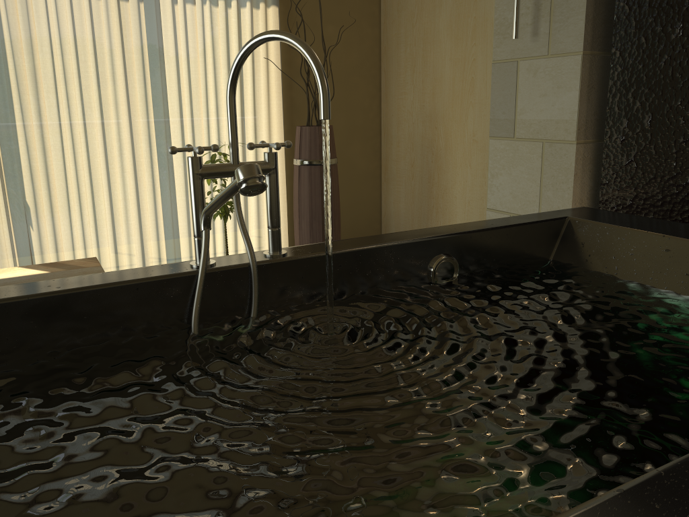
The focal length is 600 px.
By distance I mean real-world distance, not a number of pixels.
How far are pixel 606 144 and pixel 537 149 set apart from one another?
0.30 m

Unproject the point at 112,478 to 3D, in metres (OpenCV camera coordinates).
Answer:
(-0.28, 0.28, 0.72)

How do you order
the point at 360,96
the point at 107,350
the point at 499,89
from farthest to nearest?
the point at 360,96, the point at 499,89, the point at 107,350

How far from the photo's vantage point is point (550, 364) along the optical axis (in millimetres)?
1012

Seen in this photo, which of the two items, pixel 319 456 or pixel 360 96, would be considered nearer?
pixel 319 456

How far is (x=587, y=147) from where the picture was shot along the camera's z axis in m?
2.19

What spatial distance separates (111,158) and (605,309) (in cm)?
262

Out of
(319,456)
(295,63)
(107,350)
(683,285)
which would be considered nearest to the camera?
(319,456)

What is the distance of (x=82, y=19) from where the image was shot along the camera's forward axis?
9.58 ft

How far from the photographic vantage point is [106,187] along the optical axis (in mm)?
3146

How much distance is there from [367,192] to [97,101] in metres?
1.72

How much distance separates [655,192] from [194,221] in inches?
59.1

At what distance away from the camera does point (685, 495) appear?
0.49m

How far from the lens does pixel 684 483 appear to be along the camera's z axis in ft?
1.68

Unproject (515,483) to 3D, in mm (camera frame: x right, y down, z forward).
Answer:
(201, 275, 702)

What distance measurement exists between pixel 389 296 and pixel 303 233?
1603 millimetres

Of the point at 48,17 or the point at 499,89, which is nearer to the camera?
the point at 499,89

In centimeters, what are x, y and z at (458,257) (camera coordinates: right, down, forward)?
(29, 2, 153)

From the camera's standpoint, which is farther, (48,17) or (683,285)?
(48,17)

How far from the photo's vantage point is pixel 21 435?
2.69 feet

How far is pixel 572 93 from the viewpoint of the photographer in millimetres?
2146

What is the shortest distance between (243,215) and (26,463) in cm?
283

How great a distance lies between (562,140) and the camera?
2.21 m
